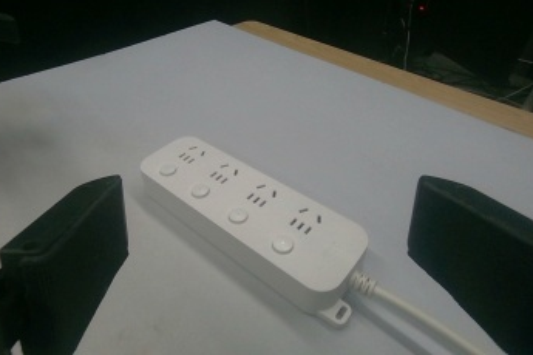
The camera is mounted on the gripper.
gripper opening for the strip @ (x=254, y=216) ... 7.4 cm
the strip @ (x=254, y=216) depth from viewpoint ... 25.6 cm
